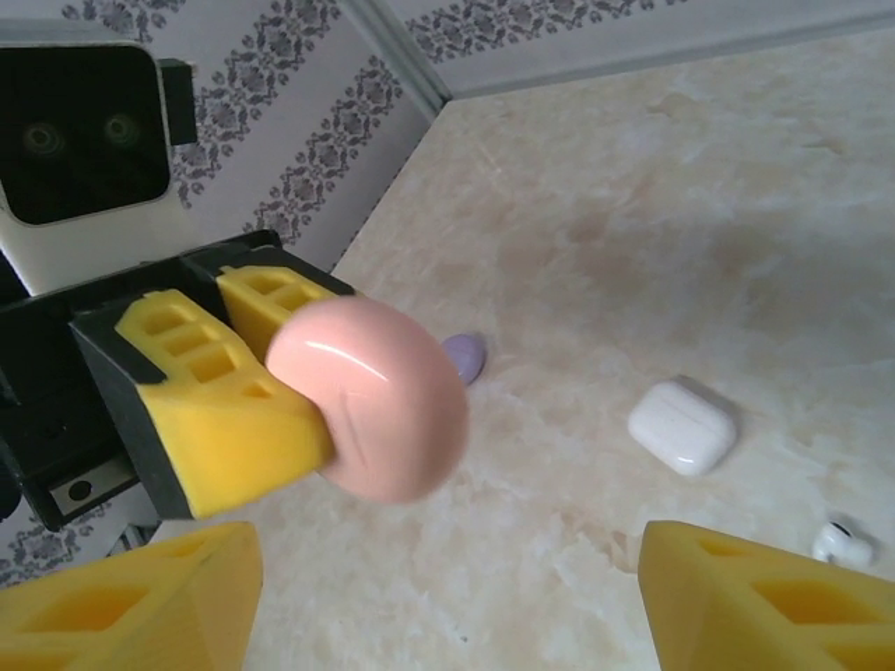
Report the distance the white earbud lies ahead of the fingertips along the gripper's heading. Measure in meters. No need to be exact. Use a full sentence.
In the gripper's forward direction, the gap from the tips to the white earbud measures 0.12 m.
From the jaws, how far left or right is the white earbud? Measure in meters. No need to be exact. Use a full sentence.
Laterally, the white earbud lies away from the gripper tips by 0.18 m right.
